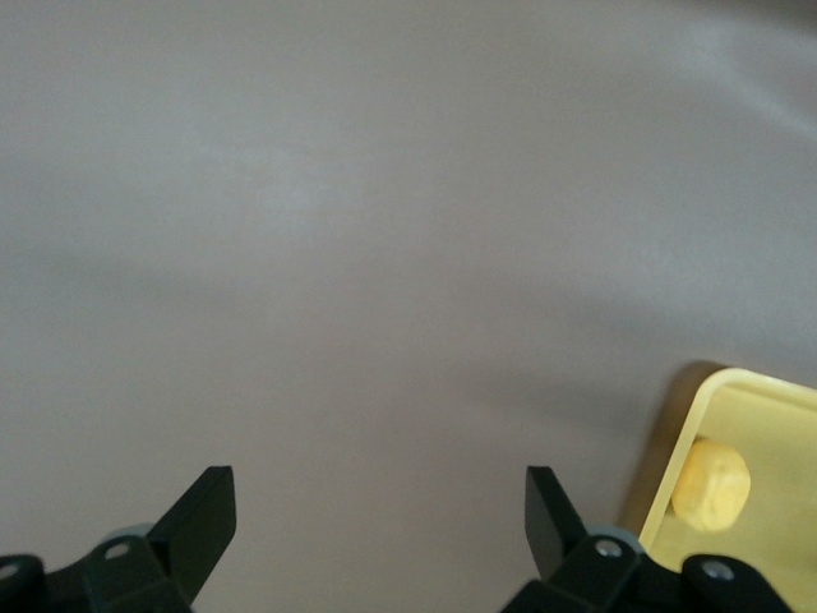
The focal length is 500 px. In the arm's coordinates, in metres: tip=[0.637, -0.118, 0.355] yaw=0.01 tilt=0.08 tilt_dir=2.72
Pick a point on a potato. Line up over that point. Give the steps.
Potato: at (709, 483)
Going straight down, the gripper lands at: (429, 354)
Error right in the image ~ 0.271 m
Error up in the image ~ -0.128 m
Image right, in the arm's axes = (cos(yaw), sin(yaw)) = (cos(0.01), sin(0.01)) = (1.000, 0.010)
Image up, in the arm's axes = (-sin(yaw), cos(yaw)) = (-0.010, 1.000)
Move = error right * image right + error up * image up = 0.271 * (1.000, 0.010) + (-0.128) * (-0.010, 1.000) = (0.272, -0.125) m
Goal = tip + move = (0.637, -0.118) + (0.272, -0.125) = (0.909, -0.243) m
Length of the move = sqrt(0.272**2 + (-0.125)**2) = 0.299 m
Lined up before the move (within 0.02 m)? 0.299 >= 0.02, so no
